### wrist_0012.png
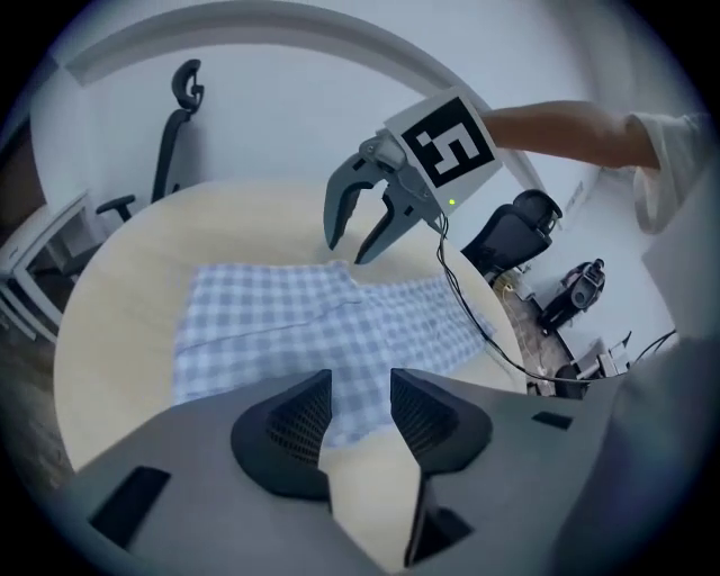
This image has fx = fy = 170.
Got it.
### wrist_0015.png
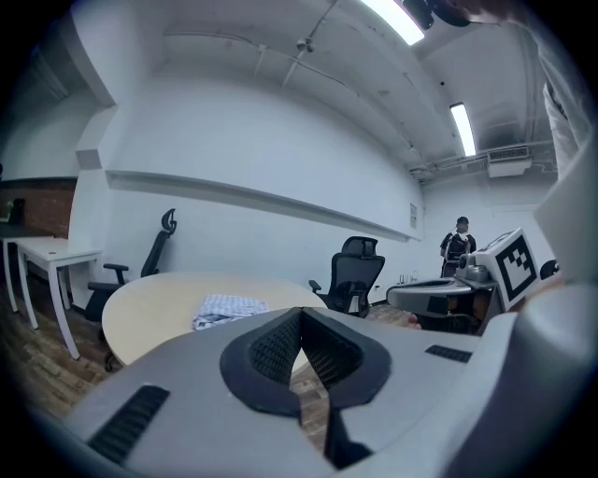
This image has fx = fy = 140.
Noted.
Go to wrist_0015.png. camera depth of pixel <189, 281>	63.9 centimetres
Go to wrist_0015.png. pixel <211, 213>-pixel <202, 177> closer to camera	Pixel <202, 177>
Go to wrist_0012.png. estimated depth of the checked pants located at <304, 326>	19.2 centimetres
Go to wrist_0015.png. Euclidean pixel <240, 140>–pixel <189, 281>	131.2 centimetres
